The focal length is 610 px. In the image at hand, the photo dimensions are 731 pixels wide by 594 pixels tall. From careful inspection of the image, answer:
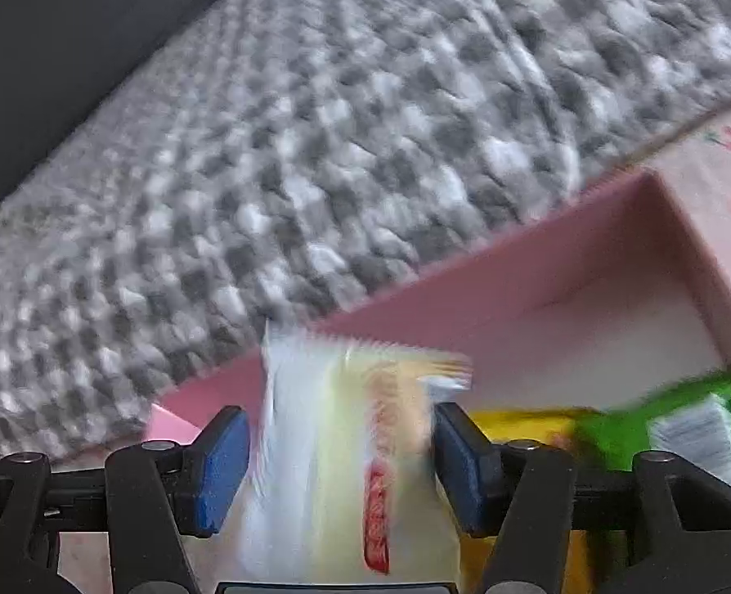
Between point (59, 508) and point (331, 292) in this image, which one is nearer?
point (59, 508)

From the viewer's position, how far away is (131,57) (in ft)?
2.233

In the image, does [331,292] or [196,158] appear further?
[196,158]

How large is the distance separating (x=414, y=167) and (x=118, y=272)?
0.608 feet

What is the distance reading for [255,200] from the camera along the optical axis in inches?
11.83

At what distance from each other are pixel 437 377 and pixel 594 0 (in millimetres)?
203

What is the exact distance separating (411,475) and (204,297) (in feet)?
0.679

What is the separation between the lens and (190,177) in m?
0.340

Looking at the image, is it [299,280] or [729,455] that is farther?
[299,280]

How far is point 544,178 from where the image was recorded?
23.9 centimetres

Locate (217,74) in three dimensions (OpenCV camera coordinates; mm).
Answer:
(-118, -179, 457)

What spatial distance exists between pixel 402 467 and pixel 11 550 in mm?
82

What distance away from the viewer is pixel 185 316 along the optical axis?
1.016ft

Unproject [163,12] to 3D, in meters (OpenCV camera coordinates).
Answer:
(-0.244, -0.345, 0.656)

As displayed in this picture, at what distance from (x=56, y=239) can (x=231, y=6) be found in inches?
12.46

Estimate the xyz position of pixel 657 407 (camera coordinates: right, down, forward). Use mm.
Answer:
(81, 31, 154)

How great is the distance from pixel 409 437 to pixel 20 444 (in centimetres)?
36.2

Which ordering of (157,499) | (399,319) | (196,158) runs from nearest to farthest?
(157,499) < (399,319) < (196,158)

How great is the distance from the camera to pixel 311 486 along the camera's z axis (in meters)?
0.121

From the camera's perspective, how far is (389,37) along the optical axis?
301mm

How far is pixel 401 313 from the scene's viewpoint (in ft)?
0.786

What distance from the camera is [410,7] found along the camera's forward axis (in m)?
0.308

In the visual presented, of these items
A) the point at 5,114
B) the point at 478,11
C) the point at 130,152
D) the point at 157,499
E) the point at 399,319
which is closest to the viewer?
the point at 157,499
